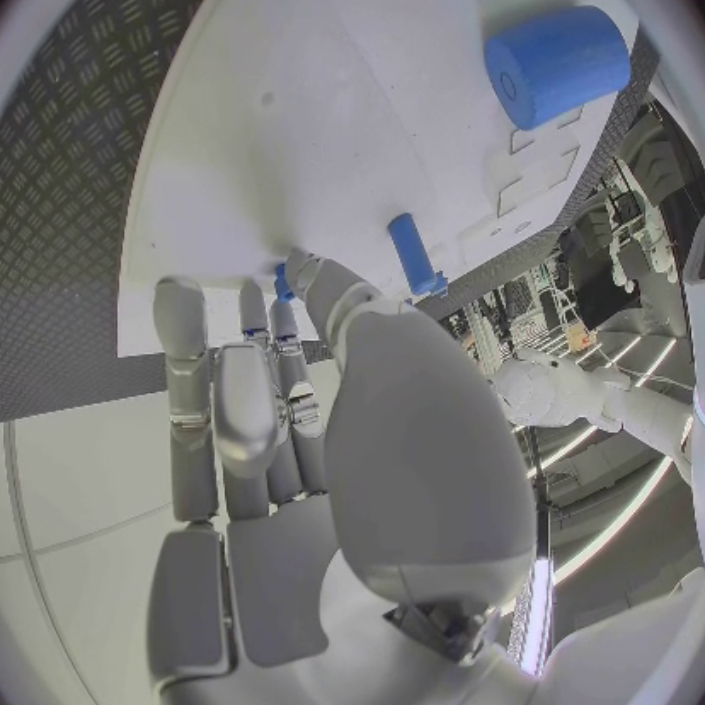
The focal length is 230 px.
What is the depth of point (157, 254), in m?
0.08
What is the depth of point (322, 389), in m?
1.20
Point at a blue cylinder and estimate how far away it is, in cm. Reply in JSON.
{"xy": [412, 256], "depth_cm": 12.0}
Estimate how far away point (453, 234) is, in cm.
18.4
